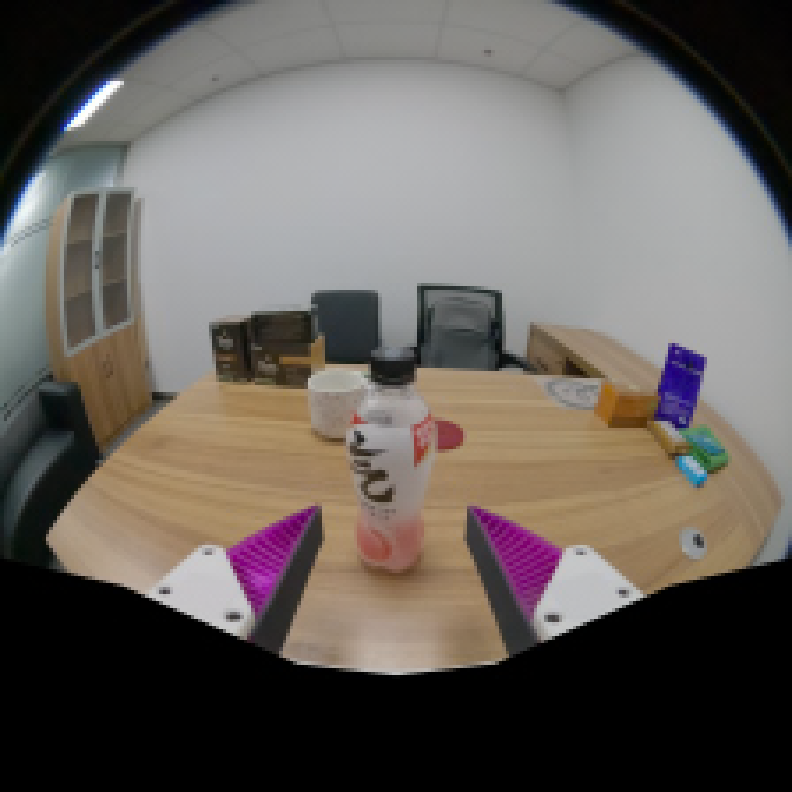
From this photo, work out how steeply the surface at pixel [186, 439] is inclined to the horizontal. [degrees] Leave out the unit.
0
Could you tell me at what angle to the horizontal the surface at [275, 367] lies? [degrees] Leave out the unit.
90
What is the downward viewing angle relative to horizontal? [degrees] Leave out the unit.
26
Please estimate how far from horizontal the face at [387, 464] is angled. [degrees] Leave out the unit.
86
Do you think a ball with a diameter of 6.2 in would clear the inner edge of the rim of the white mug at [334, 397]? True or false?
False.
